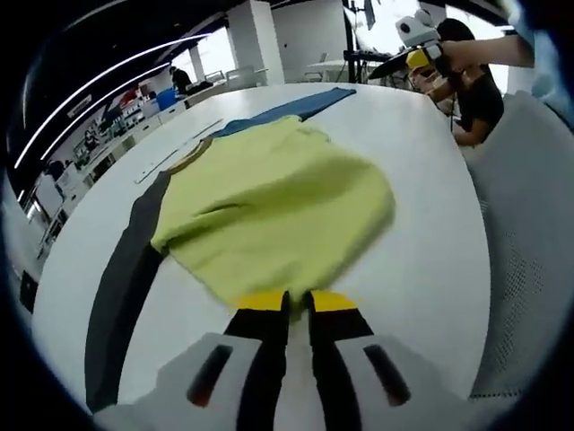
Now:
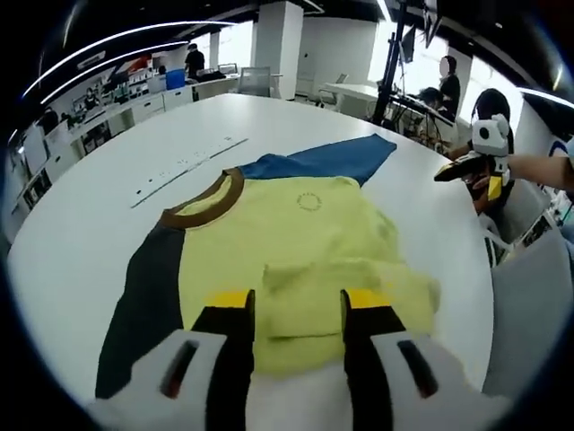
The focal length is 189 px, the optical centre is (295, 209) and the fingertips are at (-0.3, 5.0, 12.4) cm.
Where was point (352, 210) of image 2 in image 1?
[296, 138]
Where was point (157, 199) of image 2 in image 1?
[156, 171]
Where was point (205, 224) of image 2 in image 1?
[183, 169]
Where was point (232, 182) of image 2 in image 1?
[204, 143]
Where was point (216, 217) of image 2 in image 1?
[190, 163]
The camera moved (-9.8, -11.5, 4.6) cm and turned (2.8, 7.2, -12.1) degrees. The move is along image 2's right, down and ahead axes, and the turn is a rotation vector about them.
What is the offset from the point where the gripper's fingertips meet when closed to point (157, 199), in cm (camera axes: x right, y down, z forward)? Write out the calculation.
In image 1: (156, 171)
Lens distortion: too large to triangulate
Depth ≈ 23.7 cm
Right of the camera ≈ -21.5 cm
Down from the camera ≈ -1.5 cm
From the fingertips = (right, down, depth) − fingertips = (-21.5, -1.5, 23.7) − (-0.3, 5.0, 12.4) = (-21.2, -6.5, 11.3) cm
Would the fingertips close on that exact spot? no
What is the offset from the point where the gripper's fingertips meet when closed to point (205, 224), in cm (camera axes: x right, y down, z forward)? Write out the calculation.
In image 1: (183, 169)
Lens distortion: too large to triangulate
Depth ≈ 20.8 cm
Right of the camera ≈ -10.7 cm
Down from the camera ≈ 1.8 cm
From the fingertips = (right, down, depth) − fingertips = (-10.7, 1.8, 20.8) − (-0.3, 5.0, 12.4) = (-10.4, -3.2, 8.4) cm
Would the fingertips close on that exact spot? no
